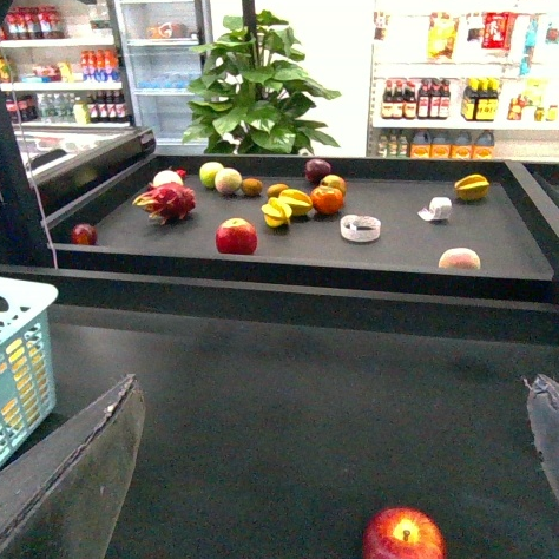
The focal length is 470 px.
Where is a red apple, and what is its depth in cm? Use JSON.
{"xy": [400, 532], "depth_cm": 45.0}
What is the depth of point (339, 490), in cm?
55.6
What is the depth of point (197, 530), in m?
0.521
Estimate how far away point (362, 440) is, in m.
0.618
